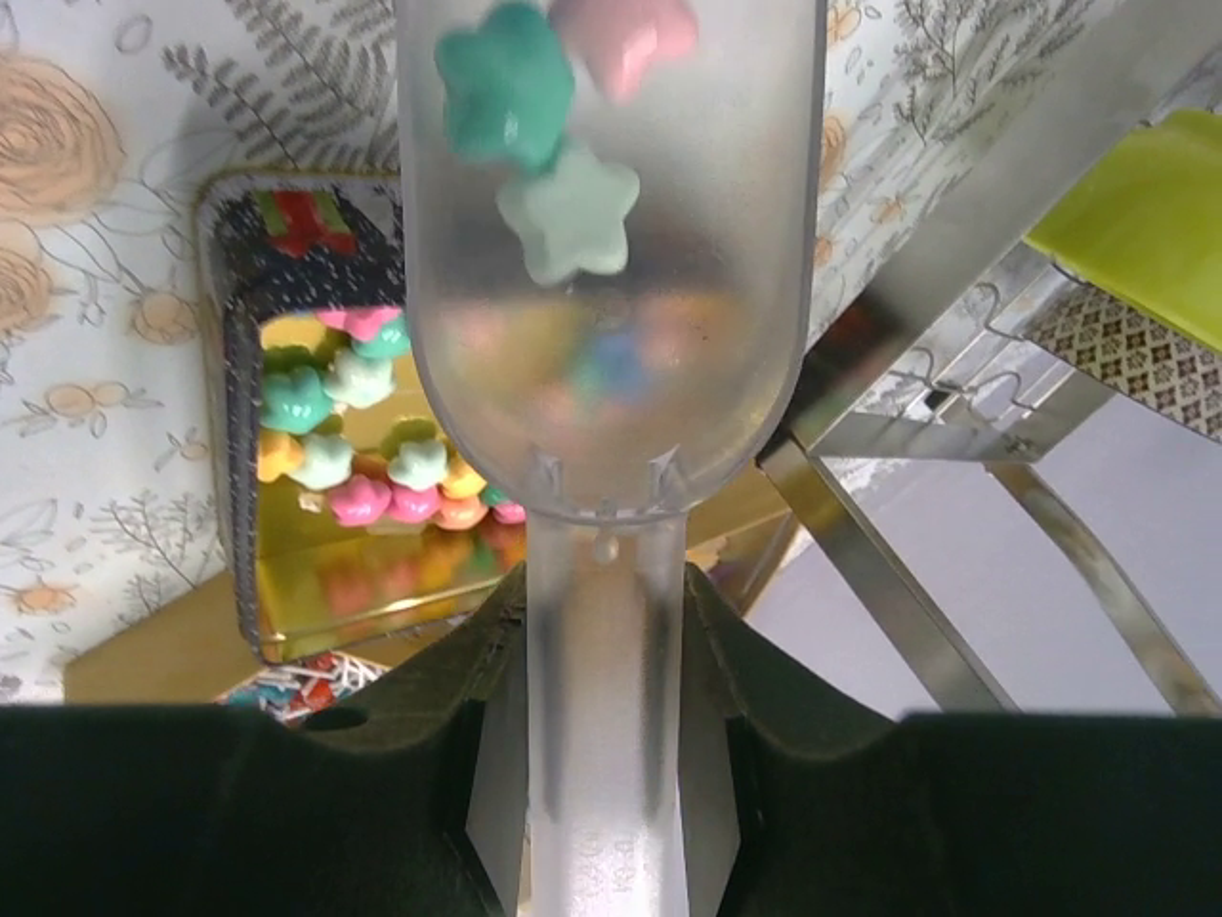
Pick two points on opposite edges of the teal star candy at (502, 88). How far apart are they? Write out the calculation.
Physical span ~ 1.6 cm
Opposite edges: (446, 97), (573, 79)
Apparent span = sqrt((573 - 446)**2 + (97 - 79)**2) = 128 px
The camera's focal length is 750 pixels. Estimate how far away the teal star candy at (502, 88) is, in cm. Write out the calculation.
Depth = focal length * physical span / apparent span = 750 * 1.6 / 128 = 9.4 cm
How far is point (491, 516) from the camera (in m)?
0.357
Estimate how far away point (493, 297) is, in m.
0.096
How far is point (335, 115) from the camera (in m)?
0.187
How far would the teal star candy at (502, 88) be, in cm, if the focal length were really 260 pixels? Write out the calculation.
Depth = focal length * physical span / apparent span = 260 * 1.6 / 128 = 3.2 cm
